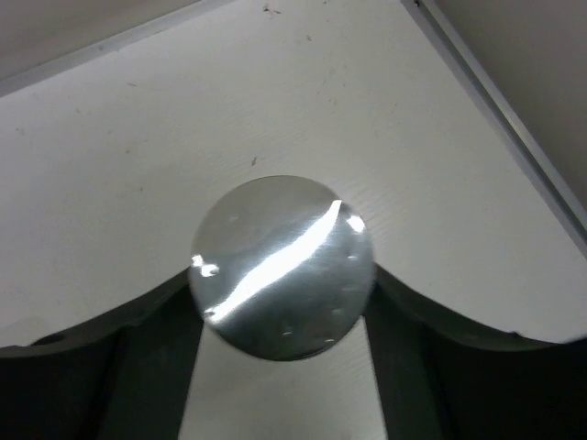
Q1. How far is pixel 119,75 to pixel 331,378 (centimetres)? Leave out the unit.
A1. 28.2

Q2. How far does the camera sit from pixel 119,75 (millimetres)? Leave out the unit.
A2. 286

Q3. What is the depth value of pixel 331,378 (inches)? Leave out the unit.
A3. 9.7

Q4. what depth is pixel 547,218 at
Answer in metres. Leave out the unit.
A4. 0.283

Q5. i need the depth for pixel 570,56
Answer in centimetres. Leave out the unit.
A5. 27.4

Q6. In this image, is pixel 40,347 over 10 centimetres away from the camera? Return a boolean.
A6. false

